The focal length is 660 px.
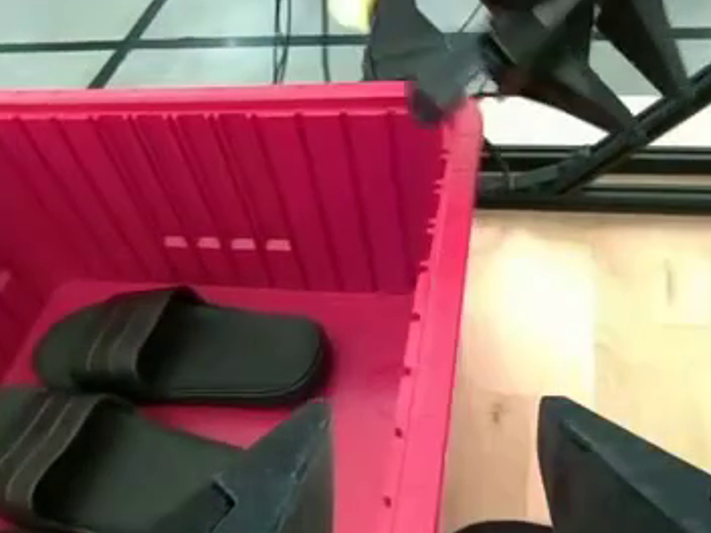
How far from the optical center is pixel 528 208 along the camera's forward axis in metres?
0.630

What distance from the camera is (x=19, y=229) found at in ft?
1.894

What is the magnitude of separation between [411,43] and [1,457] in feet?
1.459

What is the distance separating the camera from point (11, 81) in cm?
273.5

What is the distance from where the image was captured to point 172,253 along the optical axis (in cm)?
58.5

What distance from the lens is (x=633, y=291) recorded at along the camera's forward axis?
549mm

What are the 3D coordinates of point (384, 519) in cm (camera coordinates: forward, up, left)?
(25.2, -10.0, -1.2)

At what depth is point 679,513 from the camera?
0.210 feet

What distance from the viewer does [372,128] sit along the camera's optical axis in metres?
0.443

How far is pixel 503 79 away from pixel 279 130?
18.1 cm

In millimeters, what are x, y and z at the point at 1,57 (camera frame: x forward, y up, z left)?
(2875, 887, 1509)

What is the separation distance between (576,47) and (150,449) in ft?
1.285

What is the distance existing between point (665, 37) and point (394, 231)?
23.9 cm

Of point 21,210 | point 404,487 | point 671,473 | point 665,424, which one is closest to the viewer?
point 671,473

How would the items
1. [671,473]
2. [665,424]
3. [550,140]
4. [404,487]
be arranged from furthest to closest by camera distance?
[550,140], [665,424], [404,487], [671,473]

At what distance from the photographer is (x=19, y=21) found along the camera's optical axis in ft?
10.101

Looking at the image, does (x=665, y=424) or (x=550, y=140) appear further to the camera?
(x=550, y=140)

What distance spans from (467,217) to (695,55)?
2.247 metres

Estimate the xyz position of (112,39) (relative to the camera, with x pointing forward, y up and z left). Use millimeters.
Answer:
(2839, 953, 1023)

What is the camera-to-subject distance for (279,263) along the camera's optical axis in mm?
563

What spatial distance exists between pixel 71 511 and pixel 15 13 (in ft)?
10.857

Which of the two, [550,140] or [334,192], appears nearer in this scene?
[334,192]

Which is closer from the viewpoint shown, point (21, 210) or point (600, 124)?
point (600, 124)
